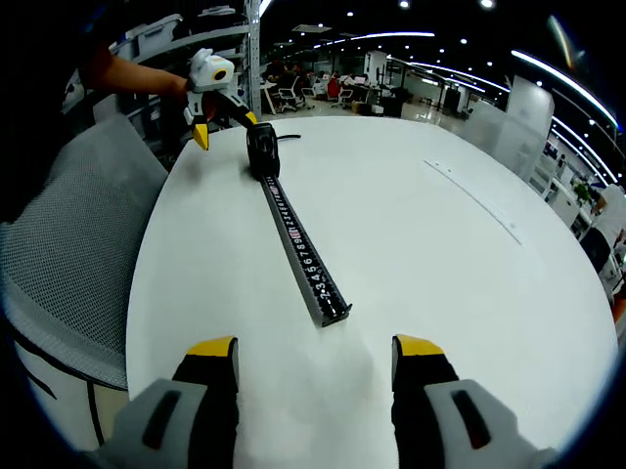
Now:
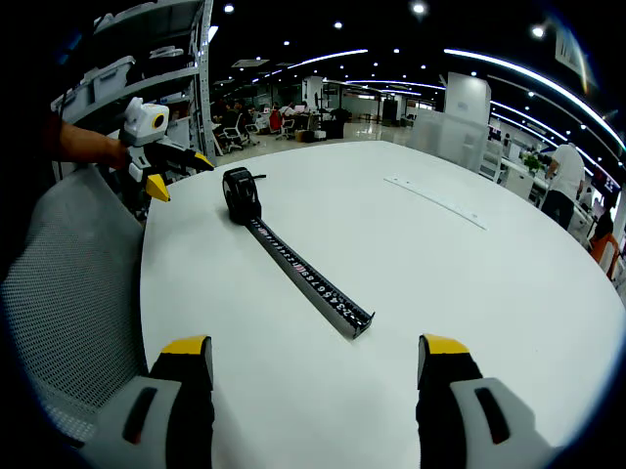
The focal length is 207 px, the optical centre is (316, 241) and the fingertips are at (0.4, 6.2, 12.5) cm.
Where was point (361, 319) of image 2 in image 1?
[337, 307]
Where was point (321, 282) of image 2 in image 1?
[310, 254]
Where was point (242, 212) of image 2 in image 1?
[258, 167]
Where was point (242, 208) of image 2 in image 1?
[259, 163]
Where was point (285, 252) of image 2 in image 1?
[287, 214]
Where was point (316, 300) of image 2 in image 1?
[297, 273]
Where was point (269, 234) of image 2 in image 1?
[279, 193]
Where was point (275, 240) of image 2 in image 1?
[282, 201]
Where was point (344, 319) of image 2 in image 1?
[317, 303]
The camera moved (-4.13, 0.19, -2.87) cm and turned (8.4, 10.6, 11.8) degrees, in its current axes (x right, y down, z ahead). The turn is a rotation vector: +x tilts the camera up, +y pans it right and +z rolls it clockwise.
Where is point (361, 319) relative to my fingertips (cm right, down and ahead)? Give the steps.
Same point in image 1: (337, 307)
Lens distortion: small
Without the rotation = (337, 307) rotated by (-8.4, -10.6, -11.8) degrees = (316, 339)
Parallax in x = 316 - 361 = -45 px
Pixels from centre = 316 - 316 = 0 px
Depth = (focal length × move right - pixels from centre × move ahead) / parallax = (207 × (-4.13) - 0 × (-2.87)) / (-45) = (-854.91 - 0) / (-45) = -854.91 / (-45) = 19.0 cm
Right of the camera ≈ 4.4 cm
Down from the camera ≈ 7.6 cm
From the fingertips = (right, down, depth) - fingertips = (4.4, 7.6, 19.0) - (0.4, 6.2, 12.5) = (4.0, 1.4, 6.5) cm
Would closing now pinch that exact spot? no
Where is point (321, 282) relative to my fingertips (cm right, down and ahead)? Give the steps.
Same point in image 1: (310, 254)
Lens distortion: small
Without the rotation = (310, 254) rotated by (-8.4, -10.6, -11.8) degrees = (277, 291)
Parallax in x = 277 - 321 = -44 px
Pixels from centre = 277 - 316 = -39 px
Depth = (focal length × move right - pixels from centre × move ahead) / parallax = (207 × (-4.13) - (-39) × (-2.87)) / (-44) = (-854.91 - 111.93) / (-44) = -966.84 / (-44) = 22.0 cm
Right of the camera = (x - centre x) × depth / focal length = (321 - 316) × 22.0 / 207 = 0.5 cm
Down from the camera = (y - centre y) × depth / focal length = (282 - 241) × 22.0 / 207 = 4.4 cm
From the fingertips = (right, down, depth) - fingertips = (0.5, 4.4, 22.0) - (0.4, 6.2, 12.5) = (0.1, -1.8, 9.5) cm
Would closing now pinch that exact spot? no
